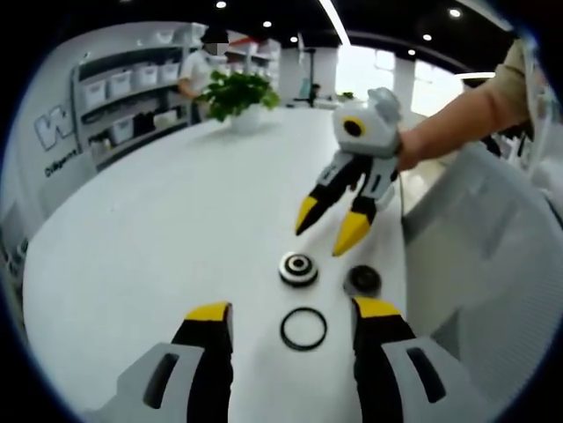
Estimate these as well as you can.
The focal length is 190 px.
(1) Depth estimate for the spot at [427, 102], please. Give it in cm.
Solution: I'd estimate 308.1 cm.
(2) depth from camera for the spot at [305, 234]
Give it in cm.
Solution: It's roughly 26.1 cm from the lens.
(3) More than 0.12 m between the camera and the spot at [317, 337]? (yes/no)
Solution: yes
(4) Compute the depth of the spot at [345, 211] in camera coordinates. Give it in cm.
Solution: I'd say 30.2 cm.
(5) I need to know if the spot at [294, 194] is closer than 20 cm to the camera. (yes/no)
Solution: no
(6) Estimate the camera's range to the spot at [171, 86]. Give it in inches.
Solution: It's roughly 61.4 in from the lens.
